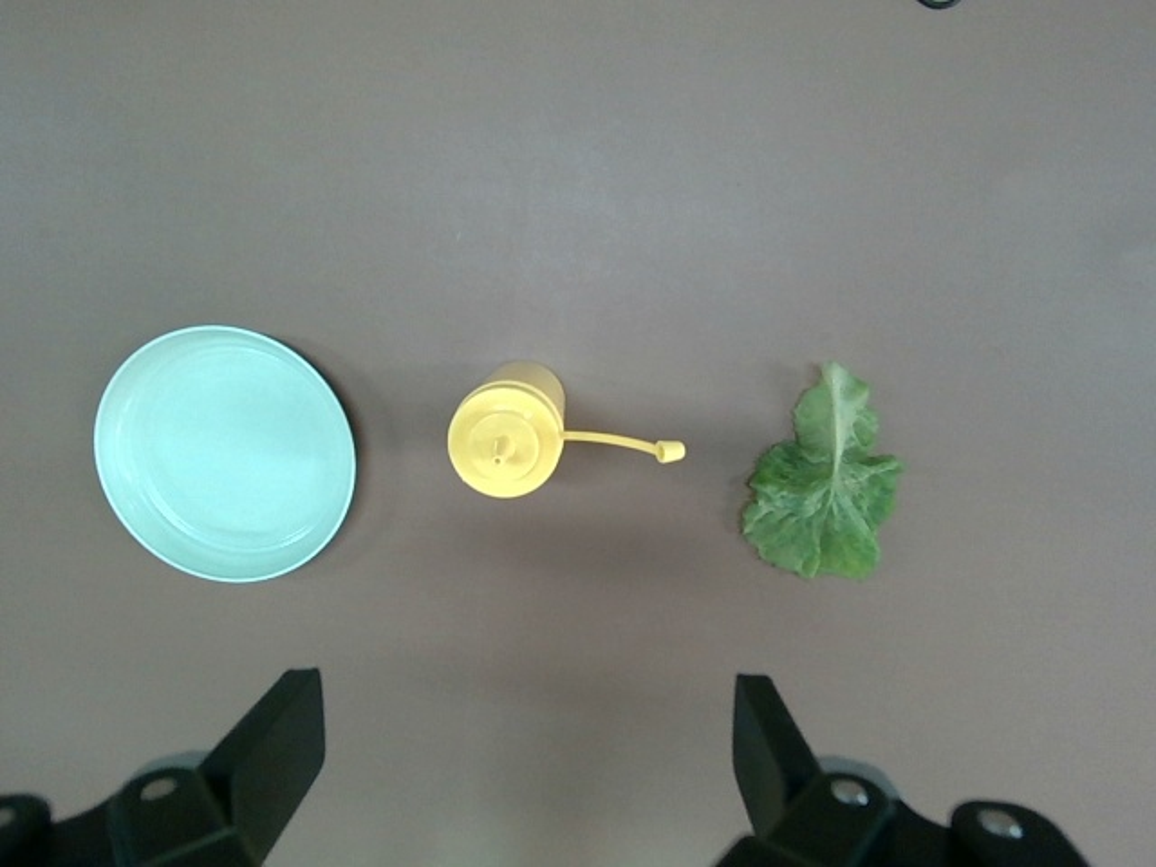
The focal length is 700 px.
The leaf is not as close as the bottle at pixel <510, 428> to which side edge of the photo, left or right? left
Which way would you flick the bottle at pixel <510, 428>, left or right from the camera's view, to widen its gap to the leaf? left
